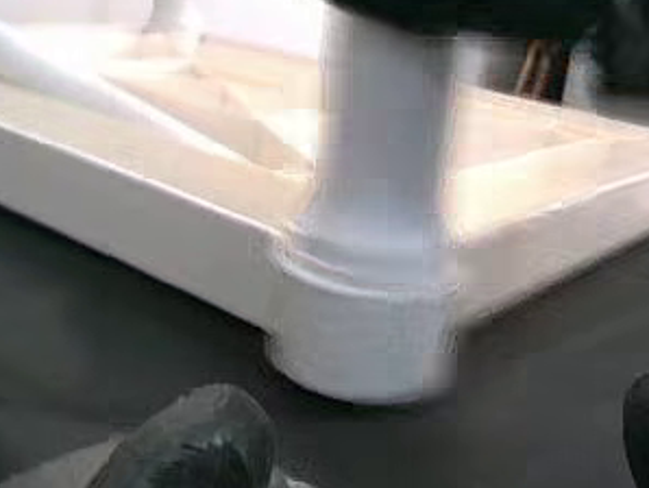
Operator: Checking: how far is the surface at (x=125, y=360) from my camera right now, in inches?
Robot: 10.7 inches from the camera.
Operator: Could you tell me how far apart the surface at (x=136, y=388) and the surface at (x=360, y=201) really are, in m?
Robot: 0.083 meters or so.
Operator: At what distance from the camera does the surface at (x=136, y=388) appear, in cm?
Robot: I'd estimate 25.5 centimeters.
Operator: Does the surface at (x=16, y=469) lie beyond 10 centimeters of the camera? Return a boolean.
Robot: True
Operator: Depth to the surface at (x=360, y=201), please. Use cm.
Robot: 24.9 centimeters.
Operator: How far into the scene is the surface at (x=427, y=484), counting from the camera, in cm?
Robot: 21.9 centimeters, roughly.
